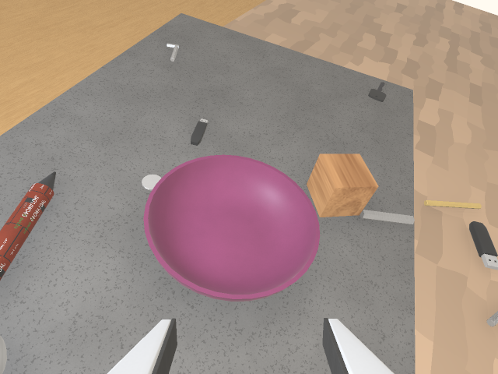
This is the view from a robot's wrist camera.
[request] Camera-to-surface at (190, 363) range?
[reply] around 22 cm
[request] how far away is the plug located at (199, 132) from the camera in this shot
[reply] around 36 cm
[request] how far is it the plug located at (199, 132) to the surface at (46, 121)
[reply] around 15 cm
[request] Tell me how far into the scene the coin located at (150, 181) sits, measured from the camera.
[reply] around 31 cm
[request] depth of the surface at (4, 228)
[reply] around 24 cm
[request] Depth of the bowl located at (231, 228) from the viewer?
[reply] around 29 cm
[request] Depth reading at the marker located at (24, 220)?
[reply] around 24 cm
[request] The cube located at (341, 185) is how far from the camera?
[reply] around 29 cm
